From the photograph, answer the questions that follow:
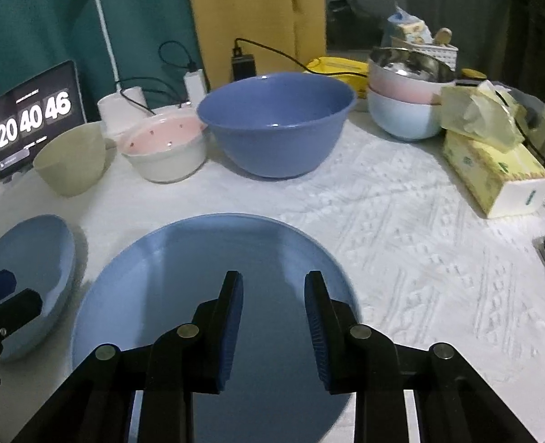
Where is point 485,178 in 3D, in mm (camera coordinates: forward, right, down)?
(211, 208, -38)

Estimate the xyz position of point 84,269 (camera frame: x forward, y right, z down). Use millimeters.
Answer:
(231, -188, 51)

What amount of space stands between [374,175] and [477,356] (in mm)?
210

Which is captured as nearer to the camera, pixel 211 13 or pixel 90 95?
pixel 211 13

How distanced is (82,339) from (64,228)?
159 millimetres

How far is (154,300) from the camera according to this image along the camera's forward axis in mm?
196

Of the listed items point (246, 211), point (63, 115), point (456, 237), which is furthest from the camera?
point (63, 115)

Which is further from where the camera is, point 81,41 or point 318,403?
point 81,41

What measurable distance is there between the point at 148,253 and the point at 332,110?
246mm

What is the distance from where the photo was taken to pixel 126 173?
34.6 cm

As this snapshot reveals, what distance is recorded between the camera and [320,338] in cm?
8.3

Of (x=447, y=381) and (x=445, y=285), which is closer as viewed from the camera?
(x=447, y=381)

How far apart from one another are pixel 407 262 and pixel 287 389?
134mm

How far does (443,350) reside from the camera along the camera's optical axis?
0.07 metres

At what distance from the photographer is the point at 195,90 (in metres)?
0.40

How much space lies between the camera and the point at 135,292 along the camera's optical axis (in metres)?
0.19

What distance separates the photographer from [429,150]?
0.31 metres

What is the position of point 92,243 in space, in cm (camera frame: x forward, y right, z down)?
(25.6, -19.4, 2.7)

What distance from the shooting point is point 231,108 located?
313mm

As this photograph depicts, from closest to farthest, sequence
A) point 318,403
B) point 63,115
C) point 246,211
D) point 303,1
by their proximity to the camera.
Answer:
point 318,403, point 246,211, point 303,1, point 63,115

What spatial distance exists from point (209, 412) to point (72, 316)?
0.15 m

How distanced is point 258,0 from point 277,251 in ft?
1.32

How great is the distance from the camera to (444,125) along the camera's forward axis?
25.3 centimetres
